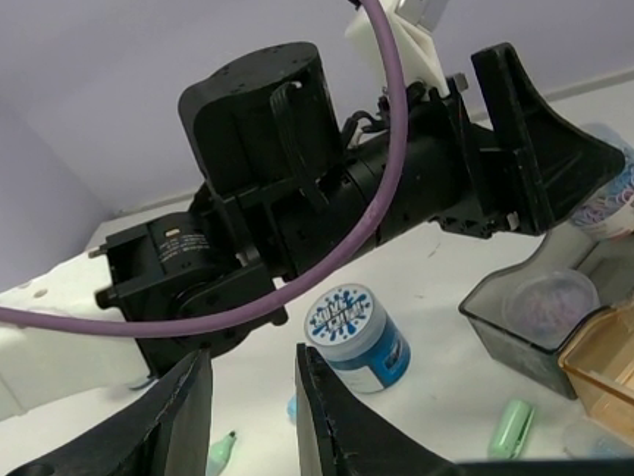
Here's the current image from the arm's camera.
Checking: how far is point 65,366 from my camera right now?
(a) 445 millimetres
(b) 744 millimetres
(c) 267 millimetres
c
What distance separates point 192,288 from the camera?
(a) 601 millimetres
(b) 400 millimetres
(c) 267 millimetres
(d) 903 millimetres
c
What depth does the camera see point 56,116 at?
(a) 896 millimetres
(b) 117 millimetres
(c) 454 millimetres
(d) 230 millimetres
a
please estimate depth for point 124,185
(a) 1693 millimetres
(b) 981 millimetres
b
